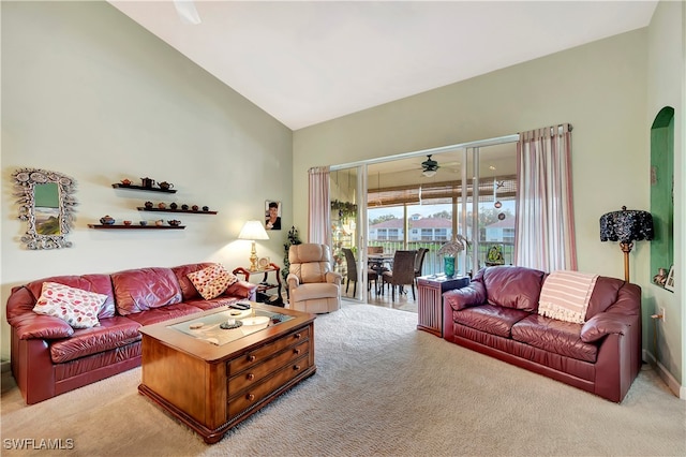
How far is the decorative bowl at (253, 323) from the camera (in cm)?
253.9
